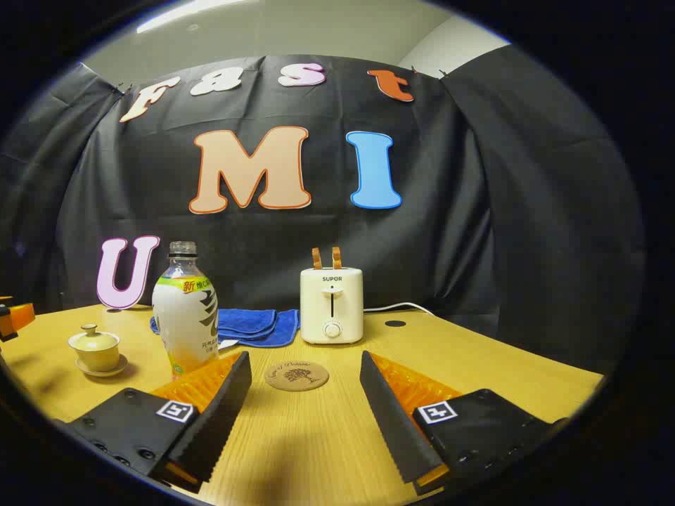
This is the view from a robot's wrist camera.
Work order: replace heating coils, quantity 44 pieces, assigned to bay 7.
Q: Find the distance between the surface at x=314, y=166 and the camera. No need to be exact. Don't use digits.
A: Twenty-four inches.
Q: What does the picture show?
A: A two-jawed gripper reaches over a yellowish wooden table holding a bottle, a lidded cup, a blue cloth, a round coaster and a white toaster, with colourful letters on a black curtain behind.
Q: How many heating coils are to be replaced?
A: 44 pieces
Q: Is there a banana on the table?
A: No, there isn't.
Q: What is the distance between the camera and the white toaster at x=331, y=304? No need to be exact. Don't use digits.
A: Sixteen inches.
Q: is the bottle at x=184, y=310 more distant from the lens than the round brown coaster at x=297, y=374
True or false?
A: False.
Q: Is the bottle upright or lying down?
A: Upright
